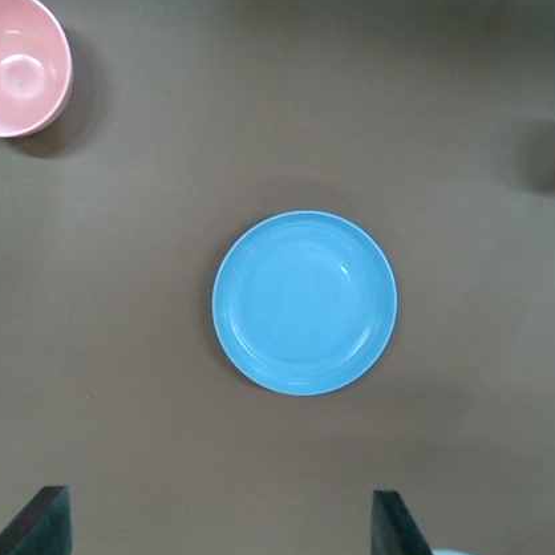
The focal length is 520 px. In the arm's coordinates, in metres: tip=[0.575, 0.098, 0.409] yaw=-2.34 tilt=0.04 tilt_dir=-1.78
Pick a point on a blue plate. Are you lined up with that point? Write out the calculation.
Blue plate: pixel (304, 296)
Where the gripper would land: (235, 334)
Offset right in the image ≈ 0.076 m
Offset up in the image ≈ 0.040 m
Image right, in the arm's axes = (cos(yaw), sin(yaw)) = (cos(-2.34), sin(-2.34)) = (-0.696, -0.718)
Image up, in the arm's axes = (-sin(yaw), cos(yaw)) = (0.718, -0.696)
Move = offset right × image right + offset up × image up = 0.076 × (-0.696, -0.718) + 0.040 × (0.718, -0.696) = (-0.024, -0.082) m
Target = tip + move = (0.575, 0.098) + (-0.024, -0.082) = (0.551, 0.016) m
Distance to move = √((-0.024)² + (-0.082)²) = 0.085 m
Lined up (within 0.02 m)? 0.085 ≥ 0.02, so no
